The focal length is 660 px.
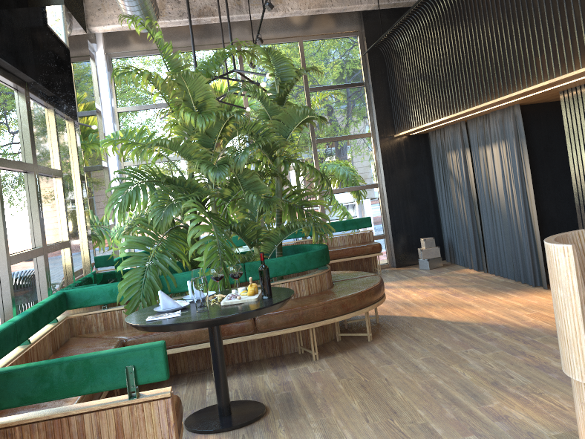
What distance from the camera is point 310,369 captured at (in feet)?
17.5

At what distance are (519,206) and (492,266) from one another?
1.36 meters

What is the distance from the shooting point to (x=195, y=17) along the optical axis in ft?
30.0

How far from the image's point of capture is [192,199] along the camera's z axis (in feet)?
19.3

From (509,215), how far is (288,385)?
153 inches

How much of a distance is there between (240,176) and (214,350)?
2.22 m

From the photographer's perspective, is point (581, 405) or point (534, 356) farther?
point (534, 356)

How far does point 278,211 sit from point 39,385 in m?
4.00

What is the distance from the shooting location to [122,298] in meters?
5.73

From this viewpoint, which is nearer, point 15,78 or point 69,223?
point 15,78

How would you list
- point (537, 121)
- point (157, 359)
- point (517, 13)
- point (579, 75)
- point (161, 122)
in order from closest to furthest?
1. point (157, 359)
2. point (579, 75)
3. point (517, 13)
4. point (537, 121)
5. point (161, 122)

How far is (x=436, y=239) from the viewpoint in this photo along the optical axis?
33.9 feet

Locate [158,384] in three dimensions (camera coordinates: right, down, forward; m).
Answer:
(-1.08, 1.33, 5.59)

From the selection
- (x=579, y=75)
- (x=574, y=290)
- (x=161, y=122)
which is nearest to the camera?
(x=574, y=290)

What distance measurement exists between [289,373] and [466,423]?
1.86m

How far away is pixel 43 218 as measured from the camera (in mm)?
5757

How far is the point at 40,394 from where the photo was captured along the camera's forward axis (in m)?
2.92

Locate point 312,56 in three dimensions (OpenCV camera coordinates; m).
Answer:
(0.31, -2.57, 10.23)

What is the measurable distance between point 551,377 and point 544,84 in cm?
249

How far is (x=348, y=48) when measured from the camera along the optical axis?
33.8 ft

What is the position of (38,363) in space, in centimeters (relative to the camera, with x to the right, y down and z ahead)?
(-107, 60, 293)

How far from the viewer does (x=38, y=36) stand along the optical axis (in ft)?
18.7
